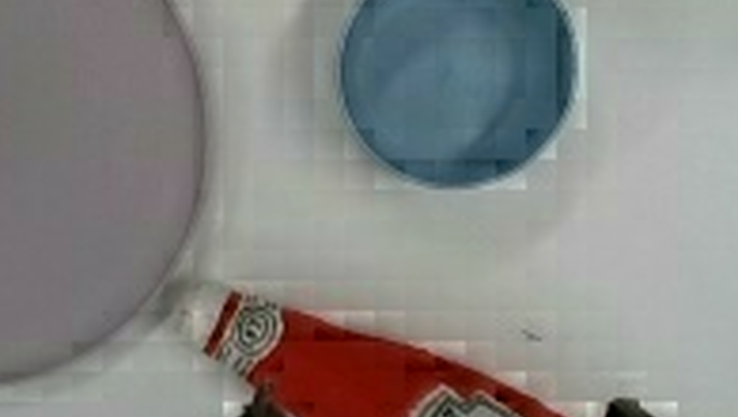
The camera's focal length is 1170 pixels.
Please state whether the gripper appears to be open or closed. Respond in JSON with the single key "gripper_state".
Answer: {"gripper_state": "open"}
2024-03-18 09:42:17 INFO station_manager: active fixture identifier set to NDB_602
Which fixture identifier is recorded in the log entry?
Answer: The recorded fixture identifier is NDB_602.
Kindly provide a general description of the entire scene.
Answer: The photograph shows a round blue container resembling a bowl or cup near the top and part of a large, round, greyish object at the left. A red item resembling a ketchup bottle, with a white end and black-and-white markings, lies near the bottom. Two dark gripper tips are partly visible along the lower edge.
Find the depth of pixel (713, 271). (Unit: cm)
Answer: Estimated at 61.8 cm.
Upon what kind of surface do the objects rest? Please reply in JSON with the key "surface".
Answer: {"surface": "plain white tabletop"}
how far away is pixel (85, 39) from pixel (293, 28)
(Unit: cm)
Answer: roughly 10.5 cm
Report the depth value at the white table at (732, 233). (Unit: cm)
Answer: Roughly 62.1 cm.
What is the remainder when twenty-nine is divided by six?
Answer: The remainder is five.
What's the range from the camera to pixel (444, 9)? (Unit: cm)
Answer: It's about 58.7 cm away.
